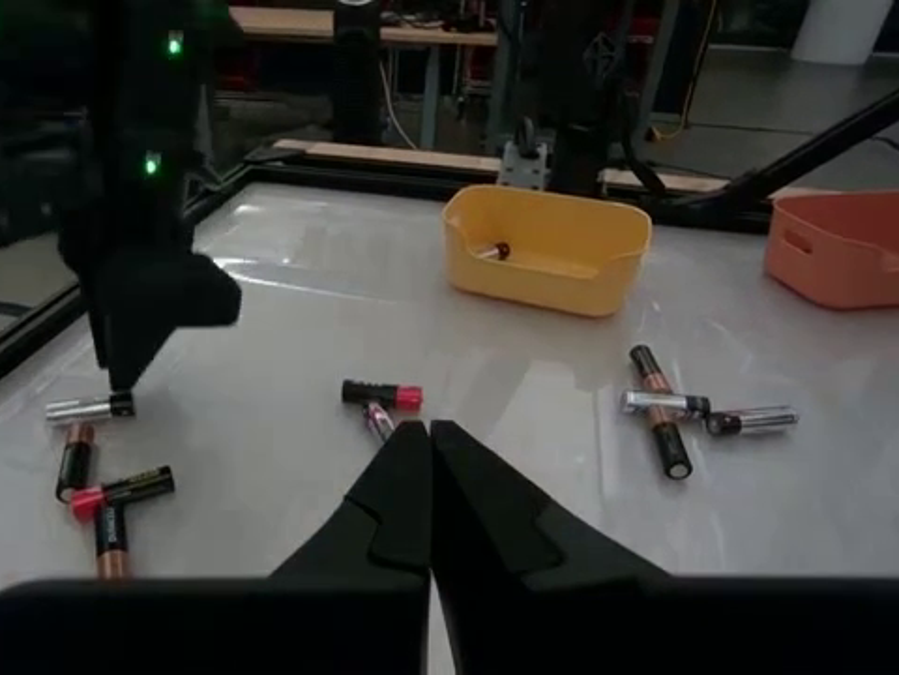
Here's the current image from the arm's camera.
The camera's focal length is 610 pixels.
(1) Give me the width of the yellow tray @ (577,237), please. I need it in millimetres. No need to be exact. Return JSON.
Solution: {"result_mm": 146}
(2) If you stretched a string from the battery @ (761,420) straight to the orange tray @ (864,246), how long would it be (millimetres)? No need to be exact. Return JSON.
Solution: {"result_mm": 196}
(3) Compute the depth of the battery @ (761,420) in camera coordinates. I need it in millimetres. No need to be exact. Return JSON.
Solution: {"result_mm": 355}
